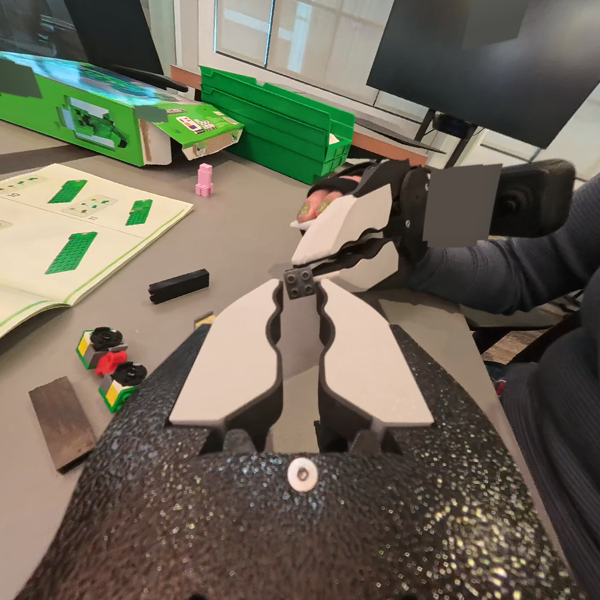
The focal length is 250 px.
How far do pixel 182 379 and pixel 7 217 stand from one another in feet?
0.982

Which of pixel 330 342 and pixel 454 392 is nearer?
pixel 454 392

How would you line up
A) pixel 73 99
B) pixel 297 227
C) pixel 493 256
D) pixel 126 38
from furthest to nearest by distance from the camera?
pixel 126 38
pixel 73 99
pixel 493 256
pixel 297 227

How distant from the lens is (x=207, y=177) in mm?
359

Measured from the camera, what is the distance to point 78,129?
0.363 m

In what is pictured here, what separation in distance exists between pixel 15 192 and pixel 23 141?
0.168 metres

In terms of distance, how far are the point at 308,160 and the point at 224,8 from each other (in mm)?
4304

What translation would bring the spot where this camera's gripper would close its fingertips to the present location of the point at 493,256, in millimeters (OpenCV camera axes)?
(236, -45, 164)

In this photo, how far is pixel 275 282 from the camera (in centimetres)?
12.0

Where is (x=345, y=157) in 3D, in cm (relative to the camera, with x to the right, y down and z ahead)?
(11.4, -35.6, 62.9)

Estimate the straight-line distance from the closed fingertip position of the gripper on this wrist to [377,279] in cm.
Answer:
6.7

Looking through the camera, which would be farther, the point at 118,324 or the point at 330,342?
the point at 118,324

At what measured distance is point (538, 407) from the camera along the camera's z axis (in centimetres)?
23.8

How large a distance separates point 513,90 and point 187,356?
3.076 meters

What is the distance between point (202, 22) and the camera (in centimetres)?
314.4

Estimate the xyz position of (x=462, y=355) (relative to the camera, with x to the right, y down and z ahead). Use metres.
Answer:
(0.167, 0.057, 0.259)

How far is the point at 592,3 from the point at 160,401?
10.676 ft

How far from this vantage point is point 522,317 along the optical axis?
457mm

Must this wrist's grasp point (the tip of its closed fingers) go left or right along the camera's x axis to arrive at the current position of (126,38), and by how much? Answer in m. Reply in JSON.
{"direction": "left", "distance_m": 0.694}

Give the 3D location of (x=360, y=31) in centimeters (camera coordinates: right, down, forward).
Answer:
(71.0, -317.3, 297.1)

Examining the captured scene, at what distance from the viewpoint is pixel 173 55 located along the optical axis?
3.202 meters

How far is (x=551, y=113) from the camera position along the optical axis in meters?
2.030

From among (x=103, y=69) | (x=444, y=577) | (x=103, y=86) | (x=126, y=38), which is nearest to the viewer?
(x=444, y=577)

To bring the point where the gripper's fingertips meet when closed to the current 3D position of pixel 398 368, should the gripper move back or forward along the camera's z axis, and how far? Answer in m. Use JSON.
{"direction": "back", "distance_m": 0.066}

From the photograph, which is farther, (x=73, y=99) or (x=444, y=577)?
(x=73, y=99)

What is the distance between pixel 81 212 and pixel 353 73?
4.142 metres

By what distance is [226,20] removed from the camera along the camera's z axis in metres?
3.146
